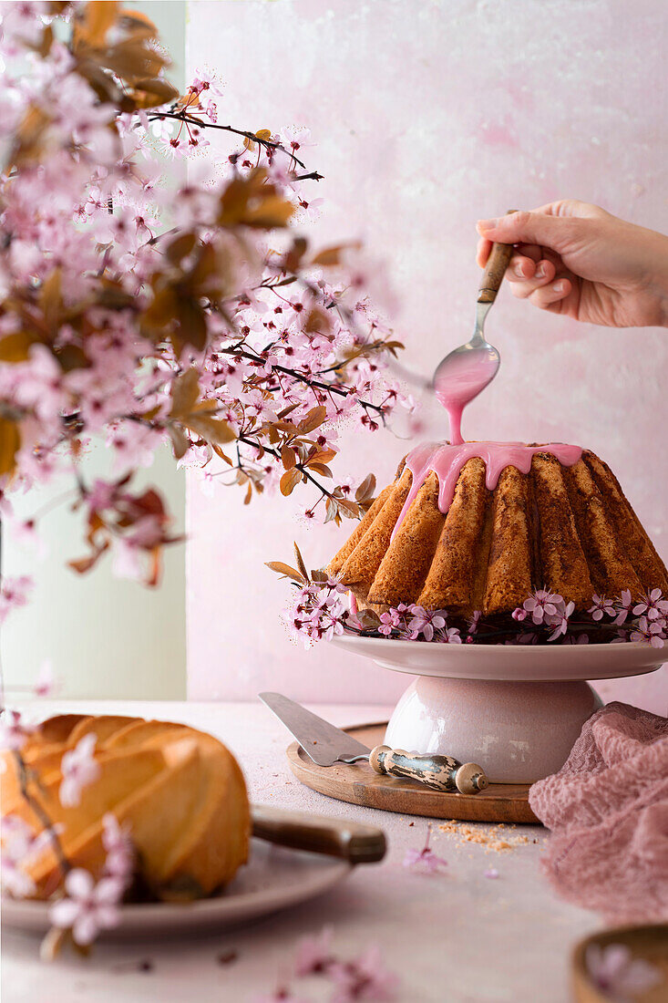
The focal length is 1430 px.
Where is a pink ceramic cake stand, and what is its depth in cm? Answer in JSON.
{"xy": [499, 697], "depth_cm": 116.9}
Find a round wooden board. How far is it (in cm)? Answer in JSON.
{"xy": [407, 791], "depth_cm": 113.3}
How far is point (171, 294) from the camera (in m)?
0.82
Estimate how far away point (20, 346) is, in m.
0.80
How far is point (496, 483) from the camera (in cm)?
121.0
